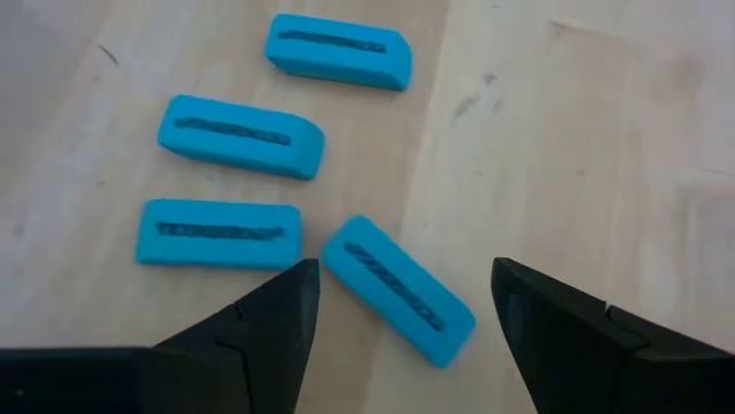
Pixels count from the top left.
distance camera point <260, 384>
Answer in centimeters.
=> approx. 6.6 centimeters
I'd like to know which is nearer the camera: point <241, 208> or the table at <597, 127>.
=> point <241, 208>
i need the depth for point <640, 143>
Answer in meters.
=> approx. 0.156 meters
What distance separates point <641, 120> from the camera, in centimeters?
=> approx. 16.0 centimeters
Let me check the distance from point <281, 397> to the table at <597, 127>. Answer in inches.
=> approx. 6.3 inches
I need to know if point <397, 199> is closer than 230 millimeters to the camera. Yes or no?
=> yes
